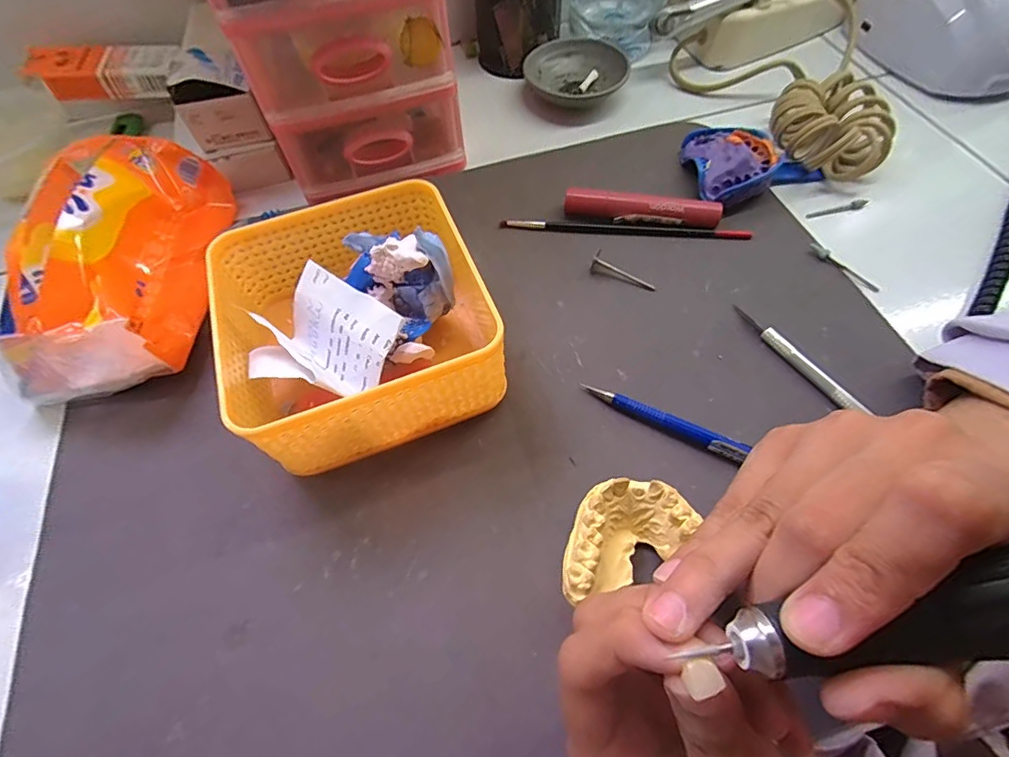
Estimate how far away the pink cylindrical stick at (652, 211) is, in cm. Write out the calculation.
Opposite edges: (564, 201), (722, 216)
Real size across the line of sight ~ 11.2 cm
Size in the image = sqrt((722 - 564)**2 + (216 - 201)**2) = 159 px
Focal length ~ 460 px
Depth = focal length * real size / size in the image = 460 * 11.2 / 159 = 32.4 cm
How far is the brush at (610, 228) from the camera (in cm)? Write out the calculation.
Opposite edges: (498, 224), (753, 235)
Real size across the line of sight ~ 18.0 cm
Size in the image = sqrt((753 - 498)**2 + (235 - 224)**2) = 255 px
Depth = focal length * real size / size in the image = 460 * 18.0 / 255 = 32.5 cm
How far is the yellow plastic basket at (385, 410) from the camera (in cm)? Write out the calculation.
Opposite edges: (216, 395), (499, 312)
Real size across the line of sight ~ 16.5 cm
Size in the image = sqrt((499 - 216)**2 + (395 - 312)**2) = 295 px
Depth = focal length * real size / size in the image = 460 * 16.5 / 295 = 25.7 cm
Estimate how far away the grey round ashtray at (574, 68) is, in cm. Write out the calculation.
Opposite edges: (522, 73), (630, 73)
Real size across the line of sight ~ 9.5 cm
Size in the image = 630 - 522 = 108 px
Depth = focal length * real size / size in the image = 460 * 9.5 / 108 = 40.5 cm
